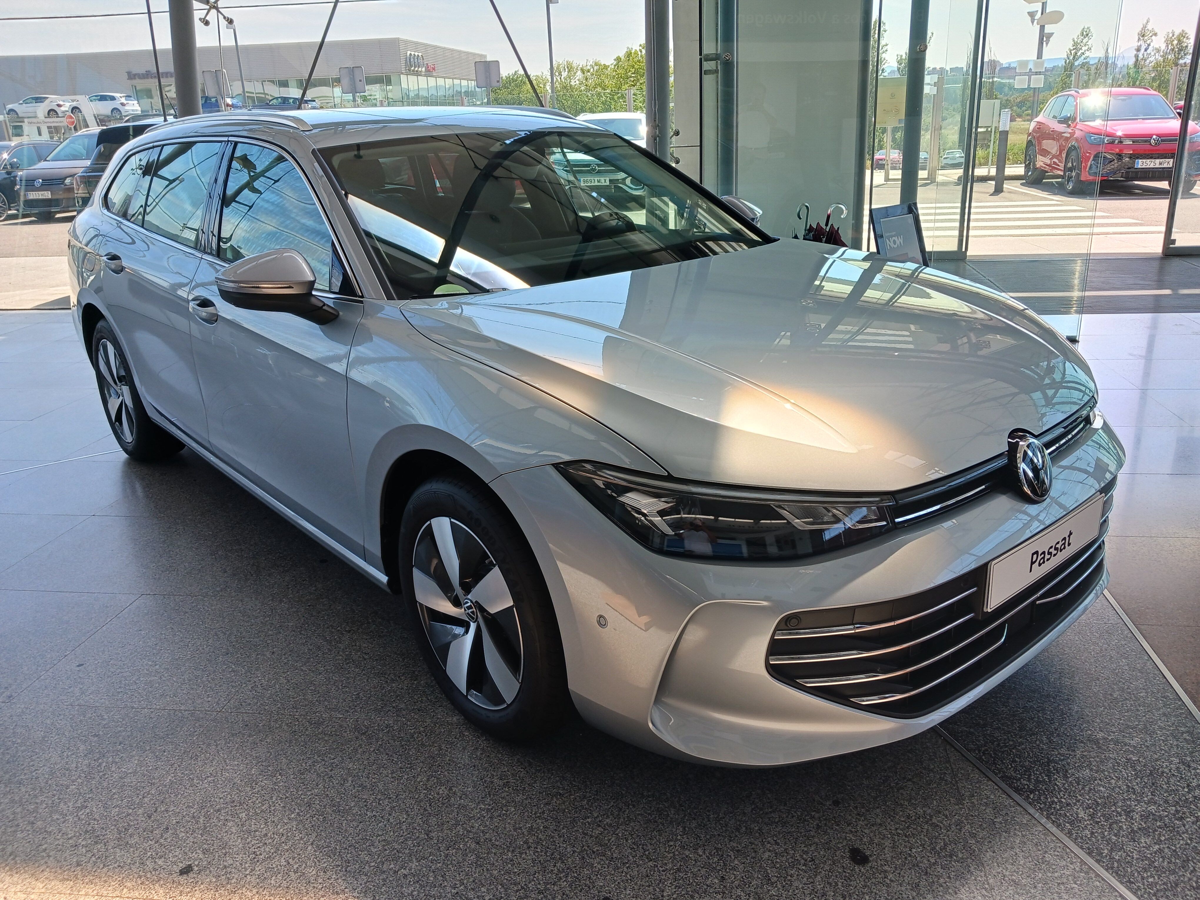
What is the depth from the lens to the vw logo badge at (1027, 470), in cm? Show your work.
Opposite edges: (1019, 428), (1040, 502)
Physical size across the view ≈ 16.4 cm
Size in pixels = √((1040 − 1019)² + (502 − 428)²) = 77 px
Focal length ≈ 940 px
Distance = focal length × physical size ÷ size in pixels = 940 × 16.4 ÷ 77 = 200.2 cm
